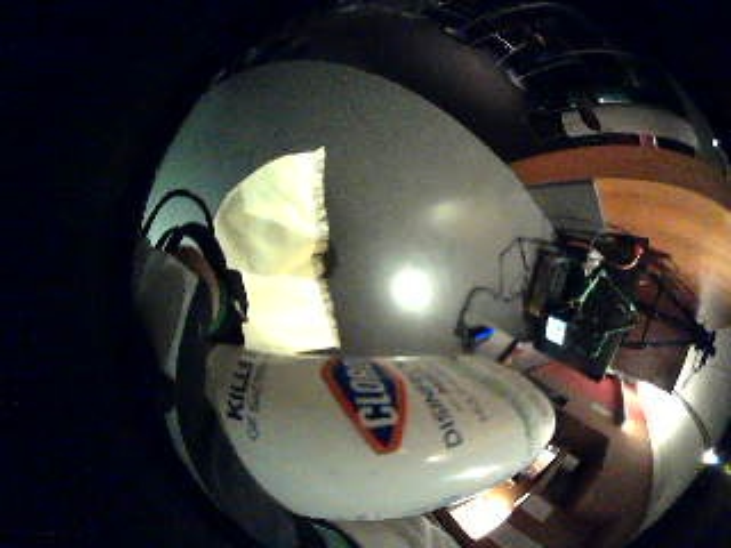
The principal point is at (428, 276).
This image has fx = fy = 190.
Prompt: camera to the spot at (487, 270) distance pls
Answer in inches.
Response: 17.4 in from the camera.

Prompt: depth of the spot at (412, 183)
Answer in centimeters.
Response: 30.7 cm or so.

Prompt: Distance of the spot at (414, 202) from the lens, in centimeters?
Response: Close to 31.8 cm.

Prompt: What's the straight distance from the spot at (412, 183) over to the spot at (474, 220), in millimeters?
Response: About 157 mm, straight-line.

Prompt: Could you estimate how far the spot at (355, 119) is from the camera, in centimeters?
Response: The depth is 22.9 cm.

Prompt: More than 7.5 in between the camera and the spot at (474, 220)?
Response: Yes

